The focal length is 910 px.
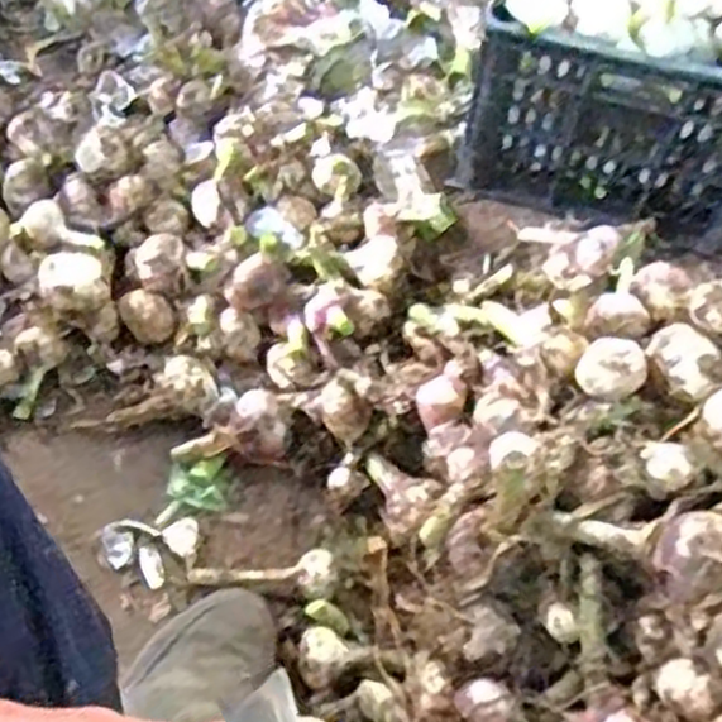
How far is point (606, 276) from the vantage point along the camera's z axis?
80.0 cm

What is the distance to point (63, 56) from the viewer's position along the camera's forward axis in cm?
117.8

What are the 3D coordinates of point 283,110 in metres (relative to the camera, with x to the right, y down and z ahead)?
(-0.091, -0.293, 1.049)

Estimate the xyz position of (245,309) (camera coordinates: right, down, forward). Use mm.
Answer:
(-114, -52, 890)

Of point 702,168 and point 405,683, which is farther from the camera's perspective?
point 702,168

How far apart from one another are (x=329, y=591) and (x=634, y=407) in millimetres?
291

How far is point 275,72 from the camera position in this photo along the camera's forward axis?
3.451ft

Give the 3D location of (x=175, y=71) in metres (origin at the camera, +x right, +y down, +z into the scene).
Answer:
(-0.224, -0.348, 1.065)

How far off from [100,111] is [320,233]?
35.3 cm

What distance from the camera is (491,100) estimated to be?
892 mm

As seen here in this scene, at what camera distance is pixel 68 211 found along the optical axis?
3.128ft

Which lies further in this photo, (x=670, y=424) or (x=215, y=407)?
(x=215, y=407)

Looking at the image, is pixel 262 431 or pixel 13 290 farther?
pixel 13 290

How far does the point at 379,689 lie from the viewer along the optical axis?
2.402 feet

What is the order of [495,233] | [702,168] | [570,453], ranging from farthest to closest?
[495,233]
[702,168]
[570,453]

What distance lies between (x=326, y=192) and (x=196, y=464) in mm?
319

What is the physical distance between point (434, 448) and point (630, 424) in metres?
0.161

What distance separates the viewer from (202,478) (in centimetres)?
85.2

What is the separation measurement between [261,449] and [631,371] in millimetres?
333

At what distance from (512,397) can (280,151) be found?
0.405 meters

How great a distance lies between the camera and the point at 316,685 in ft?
2.412

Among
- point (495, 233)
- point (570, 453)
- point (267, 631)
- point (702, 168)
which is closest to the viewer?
point (570, 453)

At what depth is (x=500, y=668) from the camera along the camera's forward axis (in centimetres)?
70.9
